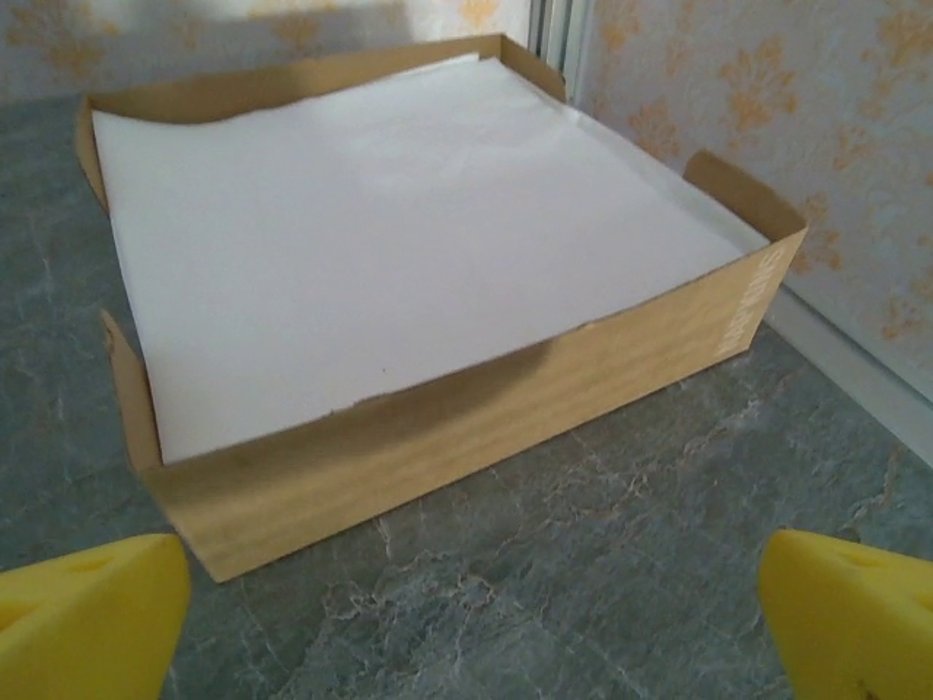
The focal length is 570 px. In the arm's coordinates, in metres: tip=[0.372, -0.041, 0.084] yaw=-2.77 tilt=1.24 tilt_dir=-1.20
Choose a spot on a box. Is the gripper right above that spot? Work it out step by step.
Box: at (438, 423)
Spot straight below the gripper: (474, 682)
Error right in the picture ~ -0.010 m
Error up in the picture ~ 0.052 m
Picture right, in the arm's axes = (cos(yaw), sin(yaw)) = (cos(-2.77), sin(-2.77)) = (-0.932, -0.363)
Picture up, in the arm's axes = (-sin(yaw), cos(yaw)) = (0.363, -0.932)
Move = error right * picture right + error up * picture up = -0.010 * (-0.932, -0.363) + 0.052 * (0.363, -0.932) = (0.028, -0.045) m
New position = tip + move = (0.372, -0.041) + (0.028, -0.045) = (0.400, -0.086) m
Length of the move = sqrt(0.028**2 + (-0.045)**2) = 0.053 m
Lined up (within 0.02 m)? 0.053 >= 0.02, so no
